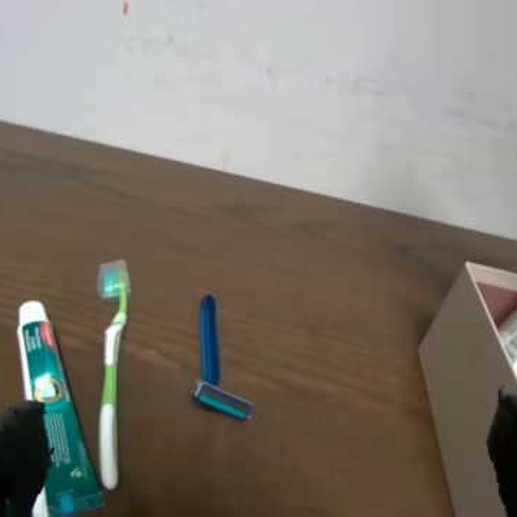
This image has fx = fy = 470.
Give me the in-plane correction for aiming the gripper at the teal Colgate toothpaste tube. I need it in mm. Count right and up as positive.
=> -93, -135
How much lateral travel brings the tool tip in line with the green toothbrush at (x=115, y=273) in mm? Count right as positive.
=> -116
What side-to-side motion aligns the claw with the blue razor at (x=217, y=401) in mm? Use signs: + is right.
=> -27
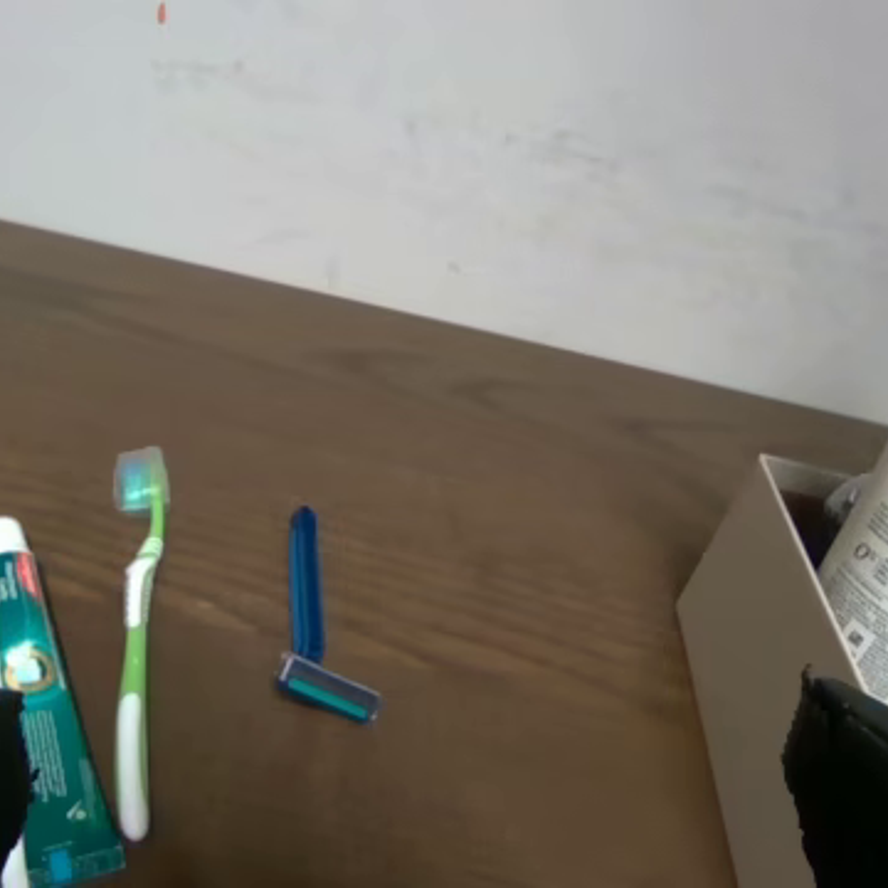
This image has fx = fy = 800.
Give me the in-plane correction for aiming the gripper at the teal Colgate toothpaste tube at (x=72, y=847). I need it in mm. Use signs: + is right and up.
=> -93, -134
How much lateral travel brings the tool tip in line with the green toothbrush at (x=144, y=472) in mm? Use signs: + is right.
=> -115
